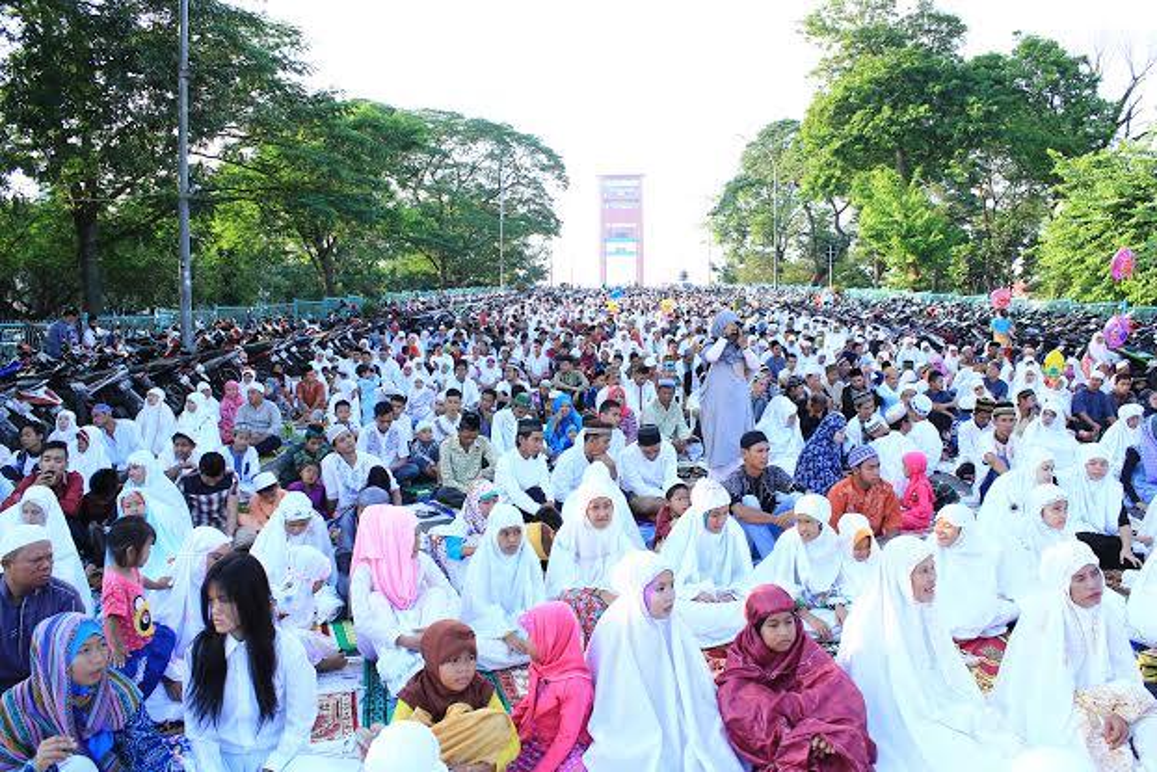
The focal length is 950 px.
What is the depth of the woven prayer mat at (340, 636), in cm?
452.0
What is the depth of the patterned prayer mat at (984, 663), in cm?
431.6
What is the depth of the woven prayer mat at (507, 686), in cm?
403.9
